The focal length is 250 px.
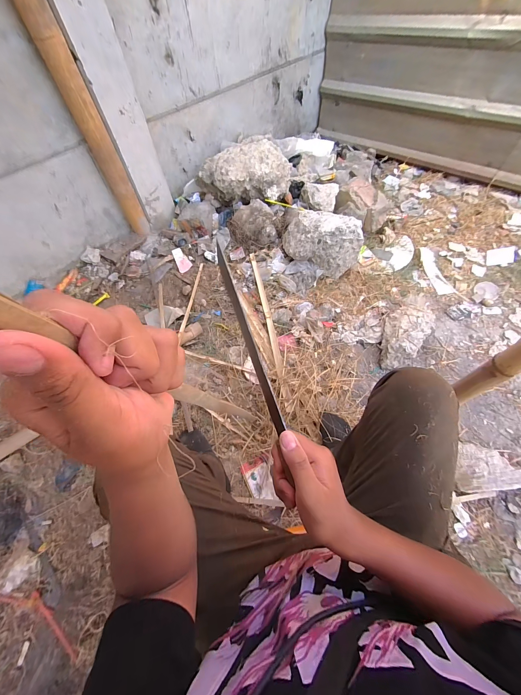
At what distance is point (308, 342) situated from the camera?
101.8cm

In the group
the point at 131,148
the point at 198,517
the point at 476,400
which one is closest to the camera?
the point at 198,517

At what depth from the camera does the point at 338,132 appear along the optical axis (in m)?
1.70

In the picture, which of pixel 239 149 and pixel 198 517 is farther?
pixel 239 149

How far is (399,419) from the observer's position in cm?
41.7

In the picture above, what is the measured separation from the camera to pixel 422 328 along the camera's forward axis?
92.8 cm

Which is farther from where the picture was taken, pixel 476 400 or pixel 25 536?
pixel 476 400

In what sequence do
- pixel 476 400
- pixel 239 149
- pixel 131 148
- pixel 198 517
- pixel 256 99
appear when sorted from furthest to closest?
pixel 256 99, pixel 239 149, pixel 131 148, pixel 476 400, pixel 198 517

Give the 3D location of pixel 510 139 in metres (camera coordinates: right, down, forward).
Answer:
(1.206, -1.004, 1.216)

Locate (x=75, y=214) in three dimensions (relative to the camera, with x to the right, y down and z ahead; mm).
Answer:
(-841, -607, 1148)

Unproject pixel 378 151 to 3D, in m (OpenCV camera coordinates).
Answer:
(0.748, -1.243, 1.599)

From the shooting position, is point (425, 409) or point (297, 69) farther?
point (297, 69)

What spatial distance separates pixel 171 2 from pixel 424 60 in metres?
1.19

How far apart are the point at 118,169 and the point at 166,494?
1361 mm

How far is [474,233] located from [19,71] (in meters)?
1.90

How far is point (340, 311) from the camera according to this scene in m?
1.10

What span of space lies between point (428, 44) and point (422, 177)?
1.795ft

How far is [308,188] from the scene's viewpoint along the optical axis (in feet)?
4.19

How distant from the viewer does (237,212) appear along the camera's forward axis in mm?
1264

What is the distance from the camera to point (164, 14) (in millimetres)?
957

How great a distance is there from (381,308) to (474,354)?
38.1 cm

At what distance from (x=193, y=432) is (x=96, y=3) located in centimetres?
139.8

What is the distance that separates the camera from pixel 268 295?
1.16 m
